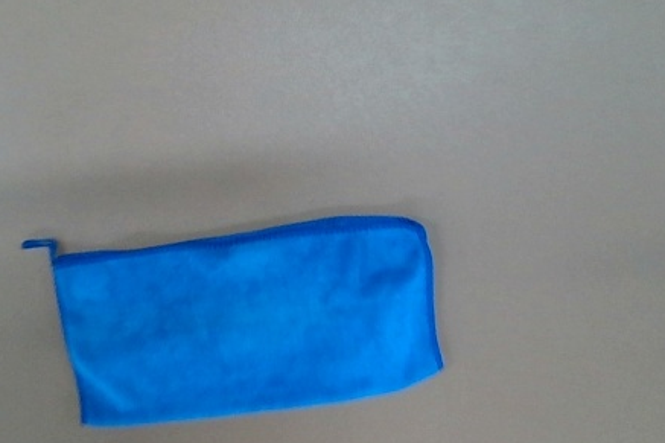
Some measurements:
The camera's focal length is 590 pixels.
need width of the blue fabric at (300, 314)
~14.6 cm
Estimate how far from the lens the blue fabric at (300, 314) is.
~46.1 cm
